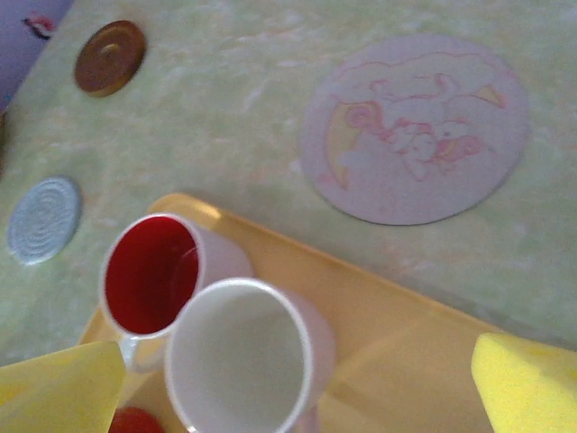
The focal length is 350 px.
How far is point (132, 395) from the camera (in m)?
0.301
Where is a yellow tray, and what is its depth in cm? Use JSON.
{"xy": [397, 316], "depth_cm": 24.9}
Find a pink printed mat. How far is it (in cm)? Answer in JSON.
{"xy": [415, 126], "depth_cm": 28.9}
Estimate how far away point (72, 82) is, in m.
0.473
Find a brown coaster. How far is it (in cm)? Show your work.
Position in the image: (109, 57)
Endpoints: (85, 91), (135, 24)
Size in pixels = √((135 − 85)² + (91 − 24)²) = 84 px
Real size ≈ 10.7 cm
Distance from the camera = focal length × real size / size in pixels = 350 × 10.7 / 84 = 44.6 cm
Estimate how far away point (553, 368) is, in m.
0.070
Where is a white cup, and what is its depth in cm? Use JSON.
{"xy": [236, 361], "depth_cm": 23.0}
